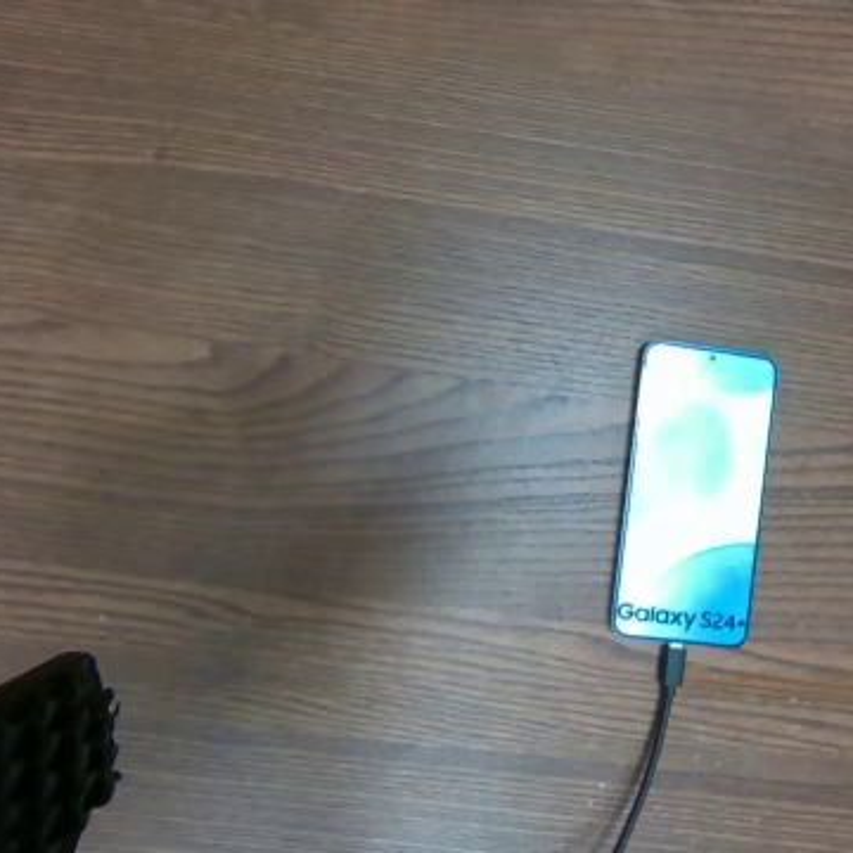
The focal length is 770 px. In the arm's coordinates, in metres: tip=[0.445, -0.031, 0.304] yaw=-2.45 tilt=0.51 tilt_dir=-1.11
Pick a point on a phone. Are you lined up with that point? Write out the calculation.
Phone: at (693, 508)
Where the gripper would land: (401, 517)
Offset right in the image: about 0.154 m
Offset up in the image: about 0.006 m
Image right, in the arm's axes = (cos(yaw), sin(yaw)) = (cos(-2.45), sin(-2.45)) = (-0.770, -0.638)
Image up, in the arm's axes = (-sin(yaw), cos(yaw)) = (0.638, -0.770)
Move = offset right * image right + offset up * image up = 0.154 * (-0.770, -0.638) + 0.006 * (0.638, -0.770) = (-0.115, -0.103) m
New position = tip + move = (0.445, -0.031) + (-0.115, -0.103) = (0.330, -0.134) m
Distance to move = sqrt((-0.115)^2 + (-0.103)^2) = 0.154 m
Lined up (within 0.02 m)? 0.154 >= 0.02, so no
